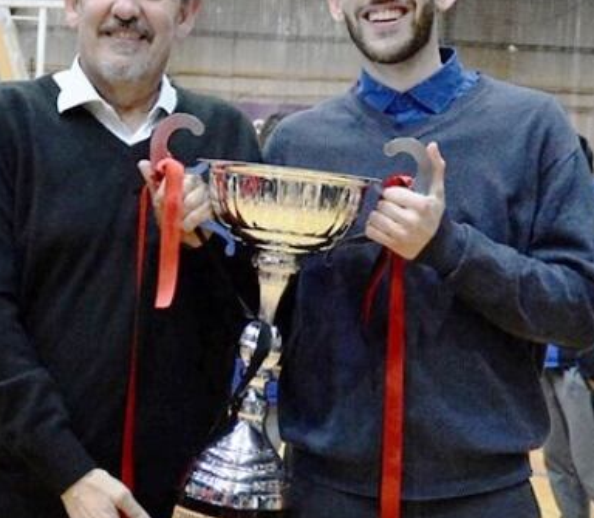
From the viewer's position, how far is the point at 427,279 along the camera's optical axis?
67.7 inches

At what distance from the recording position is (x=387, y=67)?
70.3 inches

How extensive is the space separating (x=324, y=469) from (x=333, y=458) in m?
0.04

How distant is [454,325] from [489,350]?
6 cm

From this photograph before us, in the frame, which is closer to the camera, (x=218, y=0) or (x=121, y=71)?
(x=121, y=71)

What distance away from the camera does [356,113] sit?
1808mm

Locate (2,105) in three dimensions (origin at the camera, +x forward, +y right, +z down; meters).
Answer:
(1.70, -0.40, -0.21)

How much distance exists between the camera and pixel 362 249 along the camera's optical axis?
1.76 meters

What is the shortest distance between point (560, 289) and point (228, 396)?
20.0 inches

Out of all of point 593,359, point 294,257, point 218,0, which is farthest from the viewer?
point 218,0

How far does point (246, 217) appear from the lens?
5.16 feet

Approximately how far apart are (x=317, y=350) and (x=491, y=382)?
242 millimetres

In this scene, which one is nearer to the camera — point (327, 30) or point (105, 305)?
point (105, 305)

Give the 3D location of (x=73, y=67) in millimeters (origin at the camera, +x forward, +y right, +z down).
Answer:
(1823, -323, -277)

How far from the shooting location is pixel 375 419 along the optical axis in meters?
1.71

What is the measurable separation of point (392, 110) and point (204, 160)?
274 mm

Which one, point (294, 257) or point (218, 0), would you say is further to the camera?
point (218, 0)

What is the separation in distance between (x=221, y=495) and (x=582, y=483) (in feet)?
9.87

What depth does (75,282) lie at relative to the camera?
168 centimetres

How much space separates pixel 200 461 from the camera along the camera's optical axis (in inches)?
64.2

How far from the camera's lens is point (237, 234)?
164 cm

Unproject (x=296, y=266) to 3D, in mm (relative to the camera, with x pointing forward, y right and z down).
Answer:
(1668, -1, 10)

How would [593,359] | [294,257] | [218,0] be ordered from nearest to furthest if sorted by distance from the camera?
[294,257]
[593,359]
[218,0]
